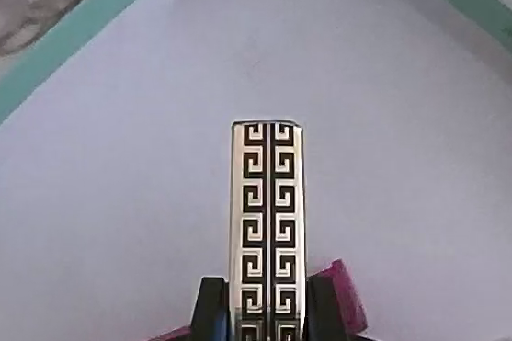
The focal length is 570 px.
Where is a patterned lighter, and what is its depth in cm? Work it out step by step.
Location: (267, 212)
Edges: (230, 311), (305, 313)
Apparent span = sqrt((305 - 230)**2 + (313 - 311)**2) = 75 px
Real span ~ 1.5 cm
Depth = focal length * real span / apparent span = 570 * 1.5 / 75 = 11.4 cm
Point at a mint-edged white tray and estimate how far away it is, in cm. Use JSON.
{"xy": [491, 200], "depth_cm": 14.8}
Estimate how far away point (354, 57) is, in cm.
17.6
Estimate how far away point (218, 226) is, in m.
0.168
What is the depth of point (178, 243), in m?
0.169
